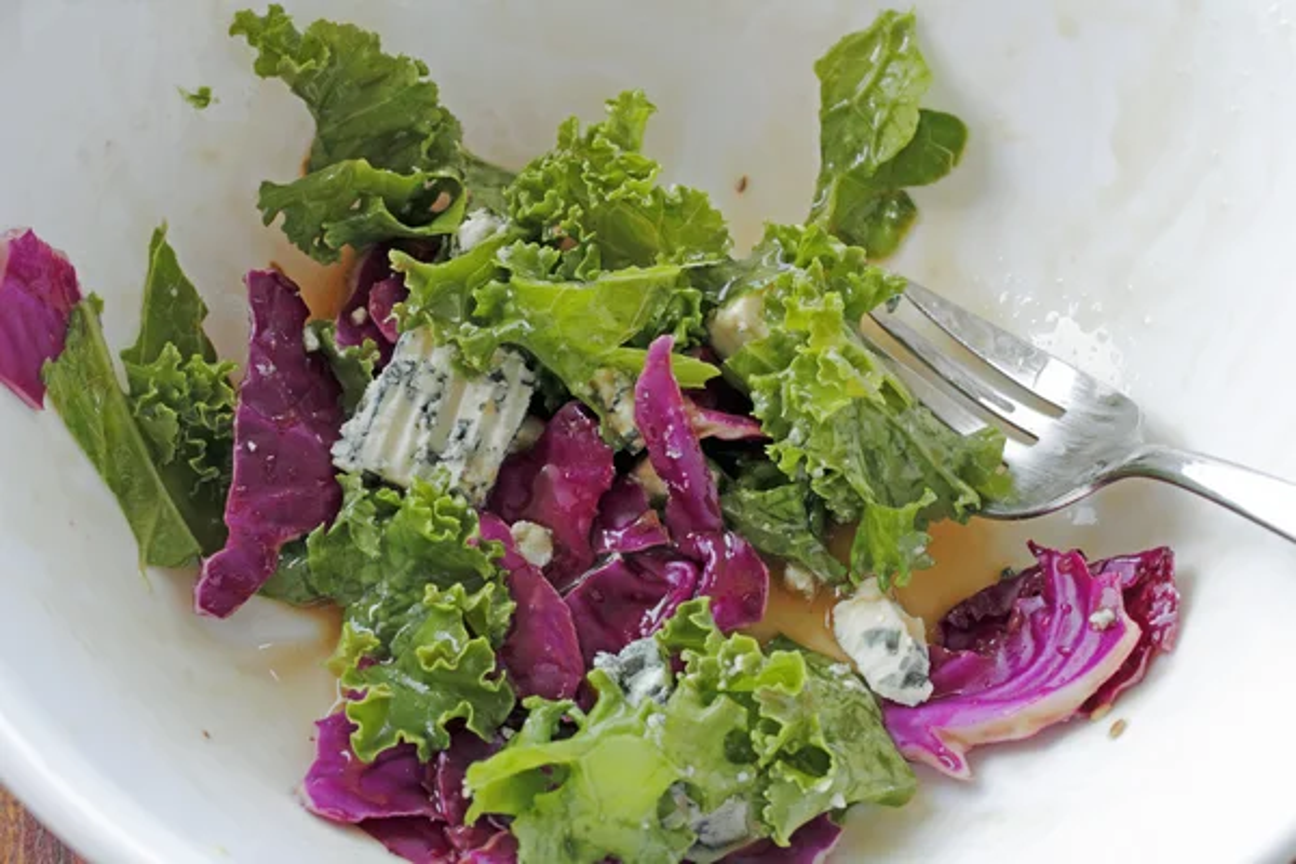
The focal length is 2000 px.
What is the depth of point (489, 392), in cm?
39.9
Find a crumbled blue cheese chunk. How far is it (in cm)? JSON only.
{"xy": [437, 417], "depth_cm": 39.7}
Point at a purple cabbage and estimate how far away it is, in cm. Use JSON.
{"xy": [273, 448], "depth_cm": 39.0}
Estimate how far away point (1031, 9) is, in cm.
42.4
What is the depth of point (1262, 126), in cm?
39.1
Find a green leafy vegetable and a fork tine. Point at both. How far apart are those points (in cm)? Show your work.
Green leafy vegetable: pixel (852, 409), depth ≈ 38.9 cm
Fork tine: pixel (1007, 353), depth ≈ 41.8 cm
Offset across the image ≈ 3.7 cm
Depth offset = 41.8 - 38.9 = 2.9 cm
Total distance = sqrt(offset across the image^2 + depth offset^2) = sqrt(3.7^2 + 2.9^2) = 4.7 cm
